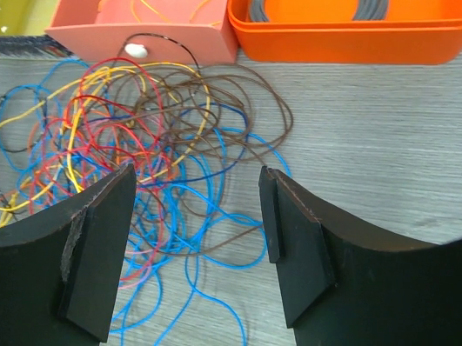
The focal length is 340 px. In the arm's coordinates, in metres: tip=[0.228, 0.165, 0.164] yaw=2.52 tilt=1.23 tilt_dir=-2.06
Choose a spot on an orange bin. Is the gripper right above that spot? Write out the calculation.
Orange bin: pixel (449, 11)
Spot straight below the gripper: (263, 214)
Offset right in the picture ≈ 0.163 m
Offset up in the picture ≈ 0.157 m
Picture right, in the arm's axes = (cos(yaw), sin(yaw)) = (cos(2.52), sin(2.52)) = (-0.813, 0.582)
Picture up, in the arm's axes = (-sin(yaw), cos(yaw)) = (-0.582, -0.813)
Move = offset right × picture right + offset up × picture up = 0.163 × (-0.813, 0.582) + 0.157 × (-0.582, -0.813) = (-0.224, -0.033) m
Target = tip + move = (0.228, 0.165) + (-0.224, -0.033) = (0.004, 0.132) m
Distance to move = √((-0.224)² + (-0.033)²) = 0.226 m
Lined up (within 0.02 m)? 0.226 ≥ 0.02, so no
